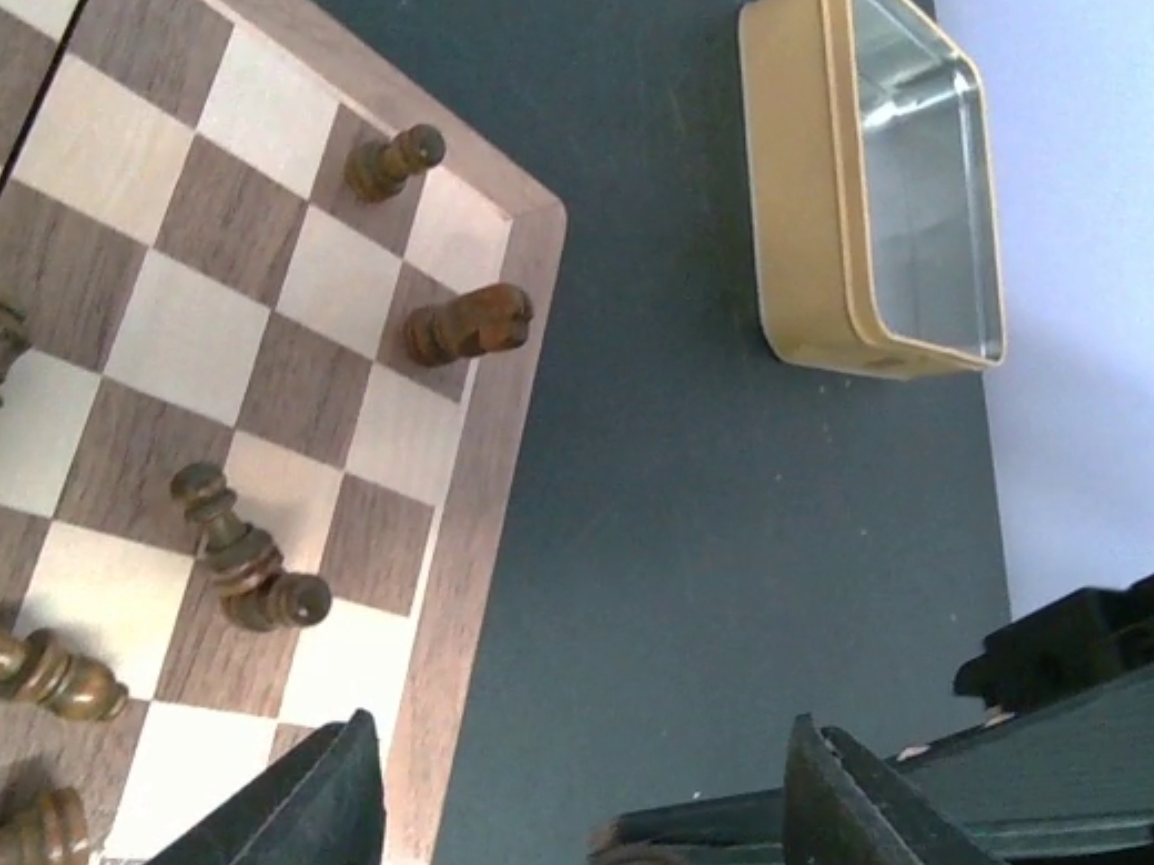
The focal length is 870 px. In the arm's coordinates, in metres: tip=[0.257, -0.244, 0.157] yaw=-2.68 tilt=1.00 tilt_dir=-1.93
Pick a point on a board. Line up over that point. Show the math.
Board: at (205, 280)
Where the gripper would land: (137, 692)
Offset right in the image ≈ 0.007 m
Offset up in the image ≈ 0.089 m
Image right, in the arm's axes = (cos(yaw), sin(yaw)) = (cos(-2.68), sin(-2.68)) = (-0.895, -0.445)
Image up, in the arm's axes = (-sin(yaw), cos(yaw)) = (0.445, -0.895)
Move = offset right × image right + offset up × image up = 0.007 × (-0.895, -0.445) + 0.089 × (0.445, -0.895) = (0.033, -0.083) m
New position = tip + move = (0.257, -0.244) + (0.033, -0.083) = (0.290, -0.327) m
Distance to move = √(0.033² + (-0.083)²) = 0.089 m
Already lined up (within 0.02 m)? 0.089 ≥ 0.02, so no
